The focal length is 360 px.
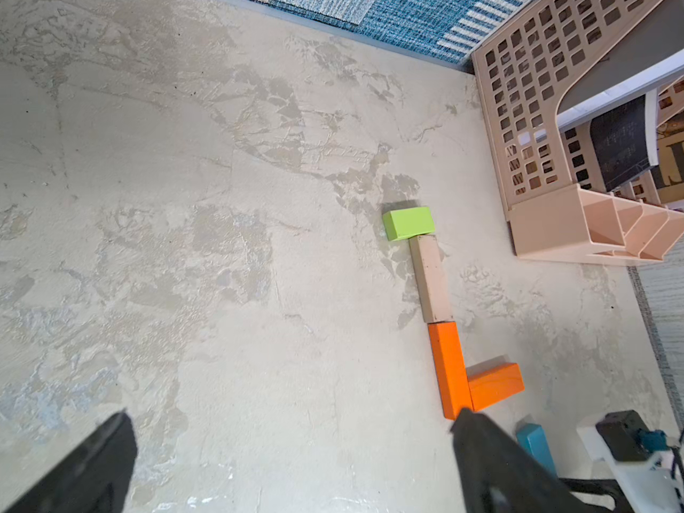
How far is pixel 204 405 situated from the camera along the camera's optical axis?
0.269m

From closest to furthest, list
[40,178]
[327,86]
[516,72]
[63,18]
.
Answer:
[40,178]
[63,18]
[327,86]
[516,72]

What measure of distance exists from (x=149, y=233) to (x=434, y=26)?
1.507 feet

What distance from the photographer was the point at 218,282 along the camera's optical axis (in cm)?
29.2

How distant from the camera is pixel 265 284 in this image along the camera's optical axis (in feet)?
1.030

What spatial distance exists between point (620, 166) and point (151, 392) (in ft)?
1.875

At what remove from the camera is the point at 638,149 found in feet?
1.502

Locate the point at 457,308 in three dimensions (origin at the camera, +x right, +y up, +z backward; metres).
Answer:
(0.130, -0.055, -0.434)

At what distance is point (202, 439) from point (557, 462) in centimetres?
42.1

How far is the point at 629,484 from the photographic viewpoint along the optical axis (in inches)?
14.85

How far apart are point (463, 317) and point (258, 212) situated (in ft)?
0.867

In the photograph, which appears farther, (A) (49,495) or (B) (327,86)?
(B) (327,86)

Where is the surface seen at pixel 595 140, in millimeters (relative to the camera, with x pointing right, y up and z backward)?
(334, 147, -502)

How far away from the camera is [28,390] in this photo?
21.6cm

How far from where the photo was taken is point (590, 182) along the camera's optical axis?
51.5cm

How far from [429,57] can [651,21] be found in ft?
0.793

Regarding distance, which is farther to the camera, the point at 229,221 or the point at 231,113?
the point at 231,113

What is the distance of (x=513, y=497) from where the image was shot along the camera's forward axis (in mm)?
82

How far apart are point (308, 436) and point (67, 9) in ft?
1.288

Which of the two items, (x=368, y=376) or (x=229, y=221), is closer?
(x=229, y=221)

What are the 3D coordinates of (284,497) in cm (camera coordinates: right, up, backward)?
(-4.6, -17.4, -28.9)

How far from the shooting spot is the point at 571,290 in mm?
570

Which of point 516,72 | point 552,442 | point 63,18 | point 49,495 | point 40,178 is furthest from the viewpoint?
point 516,72
